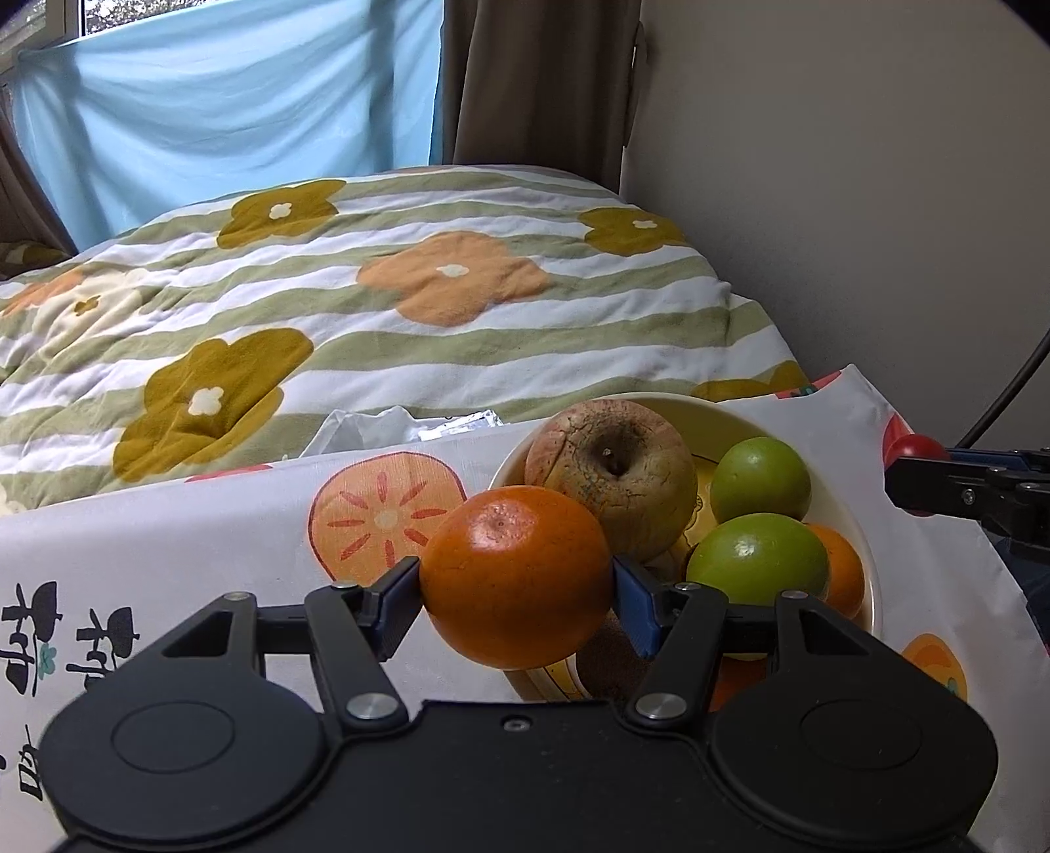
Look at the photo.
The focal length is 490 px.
Consider the large orange at [516, 573]. Is the bowl at [709, 430] to its right or its left in the image? -> right
Tell me which way the green fruit at [760, 555] should move sideways to be centred in the frame. -> left
For reaching the large orange at [516, 573], does the bowl at [709, 430] go up or down in the picture? -> down
Does the bowl at [709, 430] have to move farther from or closer to the camera to get to the large orange at [516, 573]? -> closer
Look at the bowl at [709, 430]. Is the green fruit at [760, 555] farther from the camera than that, or closer? -> closer
